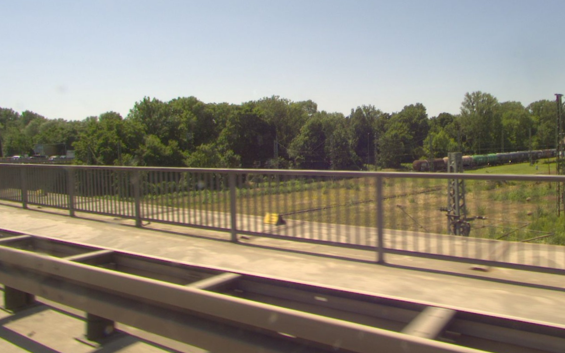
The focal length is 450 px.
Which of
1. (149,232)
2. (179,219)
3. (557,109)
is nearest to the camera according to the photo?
(149,232)

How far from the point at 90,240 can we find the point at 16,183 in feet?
19.1

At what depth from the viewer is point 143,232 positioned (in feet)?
24.7

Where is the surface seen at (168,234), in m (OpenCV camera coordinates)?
(-1.72, 0.85, 7.28)

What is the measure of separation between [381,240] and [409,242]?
2.91 metres

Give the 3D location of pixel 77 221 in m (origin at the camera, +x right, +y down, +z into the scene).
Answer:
(-3.70, 0.78, 8.87)

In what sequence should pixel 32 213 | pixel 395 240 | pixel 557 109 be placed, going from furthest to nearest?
pixel 557 109
pixel 395 240
pixel 32 213

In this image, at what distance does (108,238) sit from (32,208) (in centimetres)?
485

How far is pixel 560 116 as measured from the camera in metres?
47.7

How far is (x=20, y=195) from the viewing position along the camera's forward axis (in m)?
11.5

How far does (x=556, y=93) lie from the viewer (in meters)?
47.2

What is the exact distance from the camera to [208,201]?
6.94 metres

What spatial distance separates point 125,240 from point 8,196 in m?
6.77

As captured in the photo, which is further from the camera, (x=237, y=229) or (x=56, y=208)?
(x=56, y=208)

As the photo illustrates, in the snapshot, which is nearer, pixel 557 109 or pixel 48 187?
pixel 48 187

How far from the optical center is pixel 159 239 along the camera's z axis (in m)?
6.99

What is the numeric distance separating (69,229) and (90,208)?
2666 mm

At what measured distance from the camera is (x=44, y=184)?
413 inches

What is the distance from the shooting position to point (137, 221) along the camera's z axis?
8.23 m

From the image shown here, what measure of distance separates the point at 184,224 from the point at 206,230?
39cm

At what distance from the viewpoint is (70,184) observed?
31.7 ft

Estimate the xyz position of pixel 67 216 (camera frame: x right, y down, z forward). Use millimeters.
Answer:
(-4184, 739, 9548)

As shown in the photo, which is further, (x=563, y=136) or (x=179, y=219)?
(x=563, y=136)
